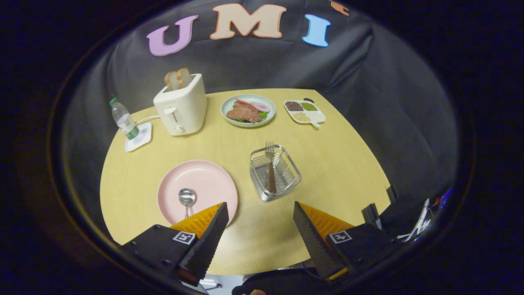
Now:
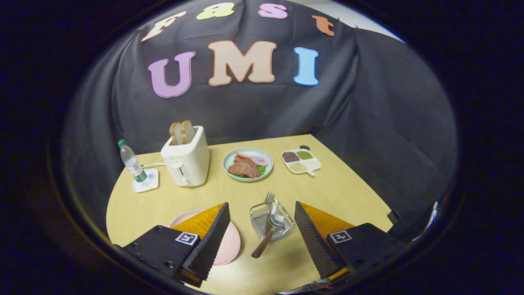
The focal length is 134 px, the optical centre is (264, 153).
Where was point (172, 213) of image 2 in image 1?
[165, 168]
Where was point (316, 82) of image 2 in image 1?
[326, 44]
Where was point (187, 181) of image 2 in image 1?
[181, 128]
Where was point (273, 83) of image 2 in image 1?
[280, 39]
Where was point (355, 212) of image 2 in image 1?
[357, 174]
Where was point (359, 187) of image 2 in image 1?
[362, 149]
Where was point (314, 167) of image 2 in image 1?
[318, 120]
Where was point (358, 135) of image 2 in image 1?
[364, 101]
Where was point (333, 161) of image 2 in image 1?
[336, 118]
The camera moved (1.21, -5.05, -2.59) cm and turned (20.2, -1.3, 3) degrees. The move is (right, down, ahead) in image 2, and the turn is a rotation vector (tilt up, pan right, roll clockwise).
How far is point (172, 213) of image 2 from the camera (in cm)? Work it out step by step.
Match in image 1: (165, 168)
Lens distortion: too large to triangulate
Estimated depth ≈ 30.7 cm
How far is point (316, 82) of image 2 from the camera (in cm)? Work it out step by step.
Match in image 1: (326, 44)
Lens distortion: too large to triangulate
Estimated depth ≈ 66.1 cm
